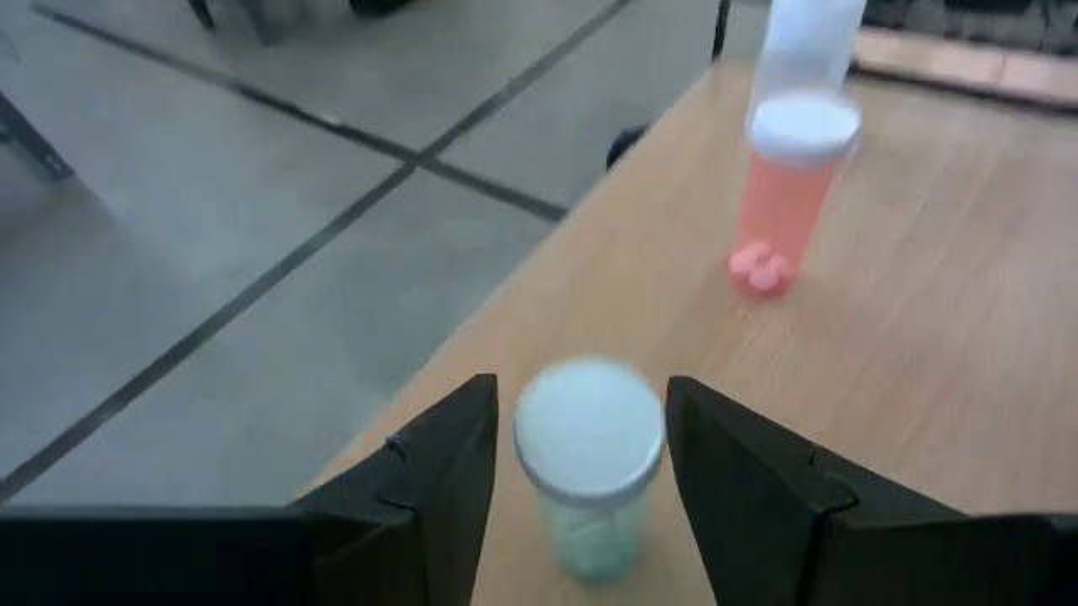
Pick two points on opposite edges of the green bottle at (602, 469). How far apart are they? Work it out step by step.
Actual span ≈ 2.2 cm
Endpoints: (522, 469), (657, 469)
Span in the image = 657 - 522 = 135 px
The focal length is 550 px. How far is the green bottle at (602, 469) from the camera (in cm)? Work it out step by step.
Distance = focal length · actual span / span in the image = 550 · 2.2 / 135 = 9.0 cm
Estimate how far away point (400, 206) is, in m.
1.83
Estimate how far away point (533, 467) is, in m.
0.09
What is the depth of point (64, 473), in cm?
130.5
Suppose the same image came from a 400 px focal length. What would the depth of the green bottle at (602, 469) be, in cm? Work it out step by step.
Distance = focal length · actual span / span in the image = 400 · 2.2 / 135 = 6.5 cm
